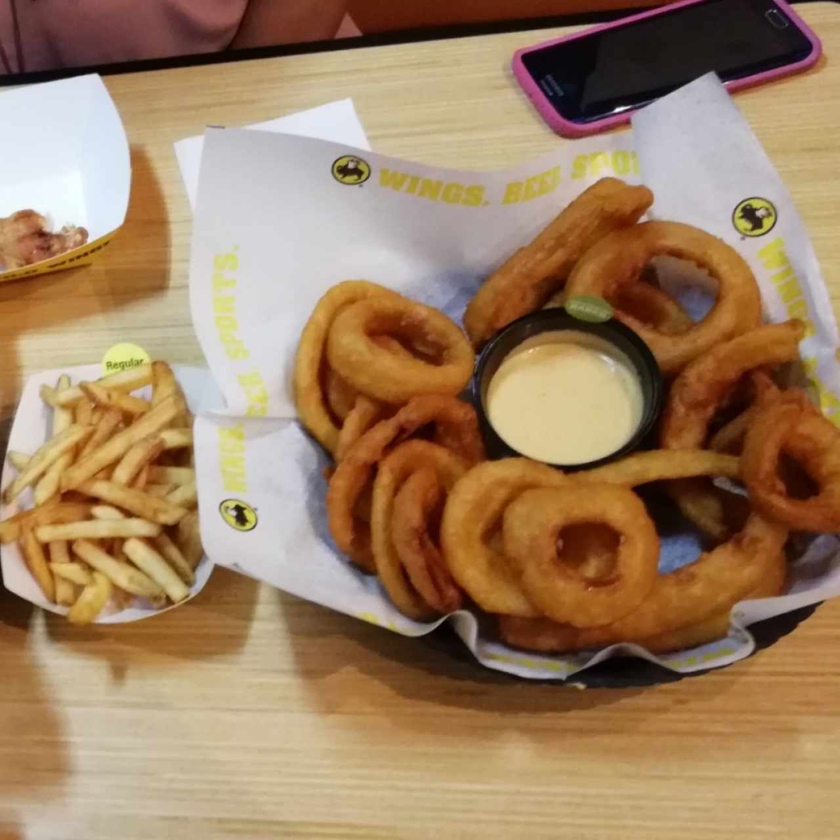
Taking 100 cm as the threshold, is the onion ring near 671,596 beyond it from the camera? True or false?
False
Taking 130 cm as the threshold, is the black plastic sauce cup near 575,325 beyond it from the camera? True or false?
False
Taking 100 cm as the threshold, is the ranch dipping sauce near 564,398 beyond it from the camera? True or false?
False
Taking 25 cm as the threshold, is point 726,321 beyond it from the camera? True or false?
True
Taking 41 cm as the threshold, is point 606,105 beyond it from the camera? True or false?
True
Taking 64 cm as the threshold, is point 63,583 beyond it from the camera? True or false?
False
